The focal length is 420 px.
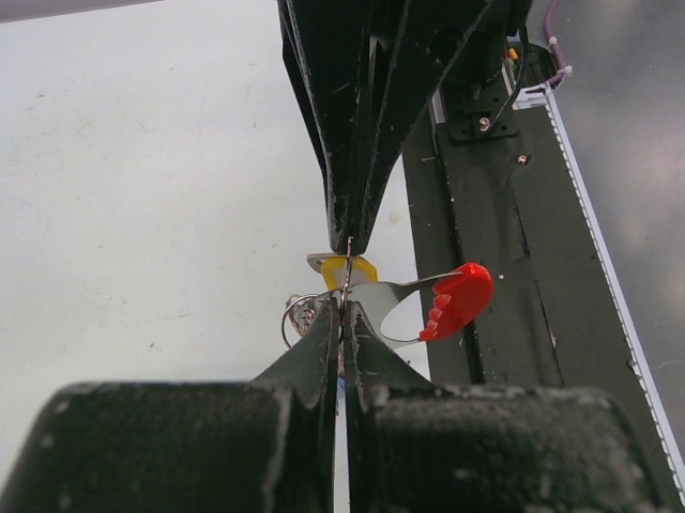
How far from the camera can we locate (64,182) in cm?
48.3

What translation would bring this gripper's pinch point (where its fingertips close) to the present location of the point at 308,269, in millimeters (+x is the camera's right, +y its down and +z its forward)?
(-34, -8, 251)

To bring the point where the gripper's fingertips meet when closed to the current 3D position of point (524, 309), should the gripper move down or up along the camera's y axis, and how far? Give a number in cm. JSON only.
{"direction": "down", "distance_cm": 2.5}

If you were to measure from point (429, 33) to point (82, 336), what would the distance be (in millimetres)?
423

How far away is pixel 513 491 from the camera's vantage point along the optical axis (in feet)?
0.097

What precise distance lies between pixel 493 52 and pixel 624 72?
0.163m

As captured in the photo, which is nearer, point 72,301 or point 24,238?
point 72,301

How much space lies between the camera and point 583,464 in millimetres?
31

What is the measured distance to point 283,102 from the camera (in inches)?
19.61

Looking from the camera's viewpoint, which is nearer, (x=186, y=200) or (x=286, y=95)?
(x=186, y=200)

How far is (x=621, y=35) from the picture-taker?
0.481 metres

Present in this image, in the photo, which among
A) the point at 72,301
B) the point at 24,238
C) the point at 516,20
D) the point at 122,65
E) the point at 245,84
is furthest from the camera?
the point at 122,65

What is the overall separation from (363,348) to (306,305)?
76 mm

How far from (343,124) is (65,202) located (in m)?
0.477

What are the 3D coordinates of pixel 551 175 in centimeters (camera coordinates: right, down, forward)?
(20.3, -8.3, 41.0)

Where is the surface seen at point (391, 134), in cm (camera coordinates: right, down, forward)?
(1.3, -3.6, 11.8)

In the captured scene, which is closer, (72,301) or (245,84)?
(72,301)

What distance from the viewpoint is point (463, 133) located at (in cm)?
43.8

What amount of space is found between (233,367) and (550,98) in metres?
0.429

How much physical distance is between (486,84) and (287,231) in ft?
0.878

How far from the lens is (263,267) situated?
40.7cm

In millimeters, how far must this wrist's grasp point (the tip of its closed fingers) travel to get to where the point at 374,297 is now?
29

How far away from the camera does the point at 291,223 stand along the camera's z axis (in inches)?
16.71

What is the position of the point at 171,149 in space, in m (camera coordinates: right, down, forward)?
(-0.204, -0.130, 0.487)

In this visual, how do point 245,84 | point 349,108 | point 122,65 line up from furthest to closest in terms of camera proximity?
point 122,65
point 245,84
point 349,108

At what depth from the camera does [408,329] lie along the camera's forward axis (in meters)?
0.366

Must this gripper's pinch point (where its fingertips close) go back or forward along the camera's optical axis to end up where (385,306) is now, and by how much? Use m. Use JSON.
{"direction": "forward", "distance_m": 0.035}
